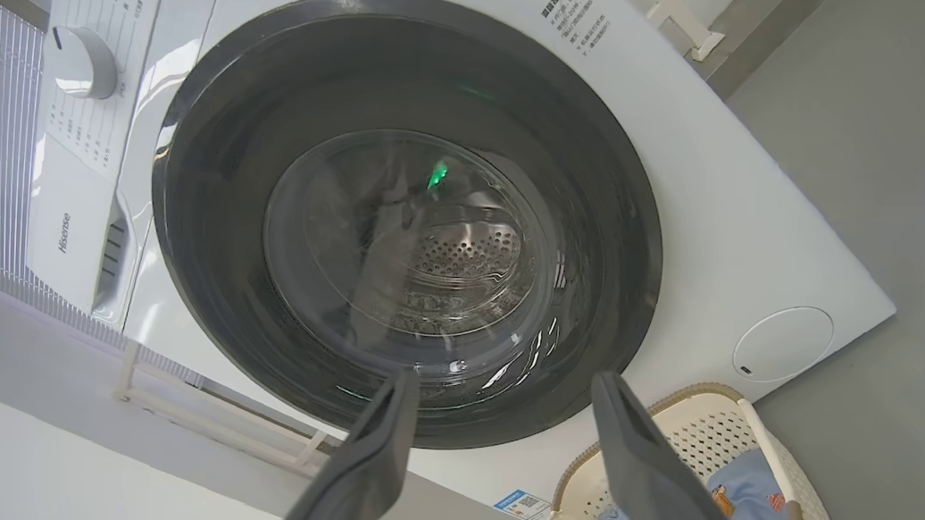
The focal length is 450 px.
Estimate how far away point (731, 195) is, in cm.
38.8
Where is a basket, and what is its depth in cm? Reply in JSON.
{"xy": [704, 416], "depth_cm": 50.9}
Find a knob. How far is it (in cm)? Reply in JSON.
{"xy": [86, 77], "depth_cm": 34.1}
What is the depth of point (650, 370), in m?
0.52
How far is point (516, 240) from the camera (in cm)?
47.0
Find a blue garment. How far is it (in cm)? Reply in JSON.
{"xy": [740, 482], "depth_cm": 47.3}
